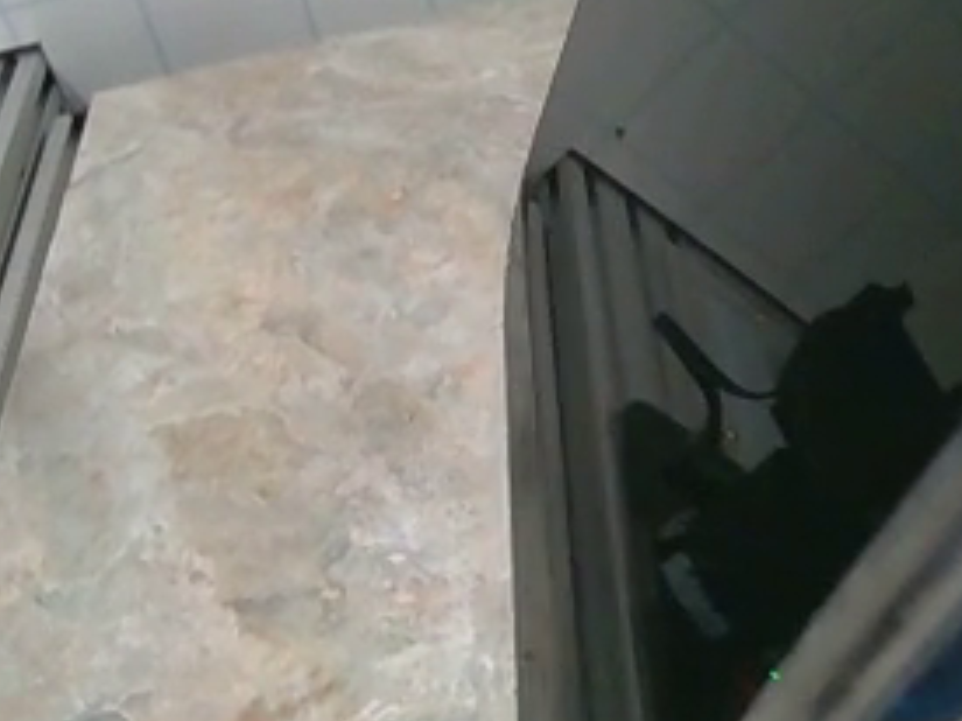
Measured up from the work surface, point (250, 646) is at 0.0cm.
